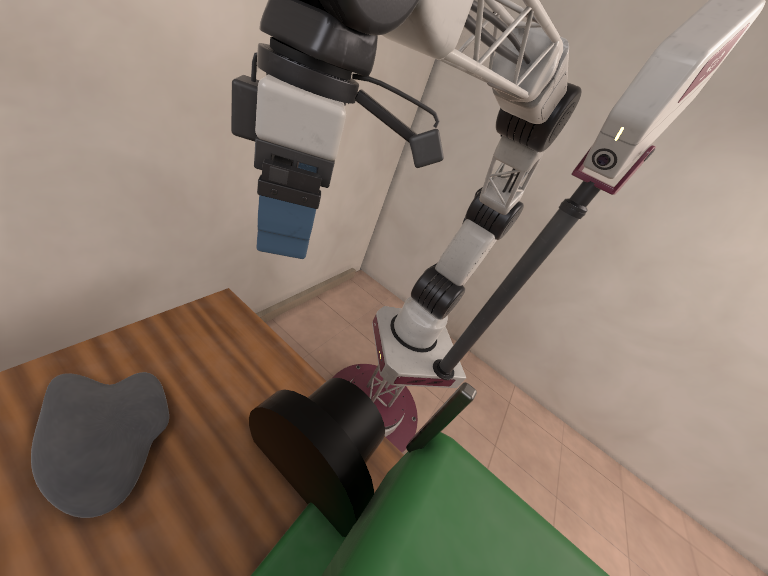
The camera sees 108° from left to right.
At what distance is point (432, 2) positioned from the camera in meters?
0.19

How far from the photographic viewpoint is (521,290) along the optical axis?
1.88 metres

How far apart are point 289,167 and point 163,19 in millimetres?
941

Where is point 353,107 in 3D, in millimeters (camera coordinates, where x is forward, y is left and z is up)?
(1386, 150, 889)

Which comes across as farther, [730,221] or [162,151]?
[730,221]

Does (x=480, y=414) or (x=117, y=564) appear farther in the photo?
(x=480, y=414)

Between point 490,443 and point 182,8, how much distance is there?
89.26 inches

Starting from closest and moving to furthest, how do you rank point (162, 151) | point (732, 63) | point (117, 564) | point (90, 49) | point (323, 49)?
1. point (323, 49)
2. point (117, 564)
3. point (90, 49)
4. point (162, 151)
5. point (732, 63)

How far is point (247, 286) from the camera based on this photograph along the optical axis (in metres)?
1.55

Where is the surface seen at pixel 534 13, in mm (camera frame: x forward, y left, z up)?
(307, -164, 300)

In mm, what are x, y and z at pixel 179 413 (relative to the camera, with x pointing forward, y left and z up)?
(589, 428, -262)

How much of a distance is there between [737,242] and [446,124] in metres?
1.54

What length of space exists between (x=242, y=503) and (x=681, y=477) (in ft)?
8.41

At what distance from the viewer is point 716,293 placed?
4.500ft

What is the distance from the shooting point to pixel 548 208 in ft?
5.35

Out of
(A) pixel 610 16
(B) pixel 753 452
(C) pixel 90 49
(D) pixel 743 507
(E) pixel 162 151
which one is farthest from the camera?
(D) pixel 743 507

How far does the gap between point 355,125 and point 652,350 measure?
6.773 feet

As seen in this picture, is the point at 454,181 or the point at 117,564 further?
the point at 454,181

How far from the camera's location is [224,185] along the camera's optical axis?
43.42 inches

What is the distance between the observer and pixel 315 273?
2034 millimetres

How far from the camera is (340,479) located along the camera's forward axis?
0.43m

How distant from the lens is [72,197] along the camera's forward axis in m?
0.78

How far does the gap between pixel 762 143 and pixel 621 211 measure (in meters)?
0.48
